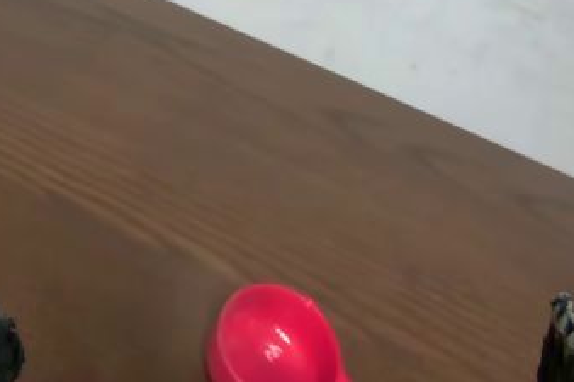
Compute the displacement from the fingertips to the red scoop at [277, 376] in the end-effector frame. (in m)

Go 0.003 m left, 0.151 m down and 0.126 m forward.

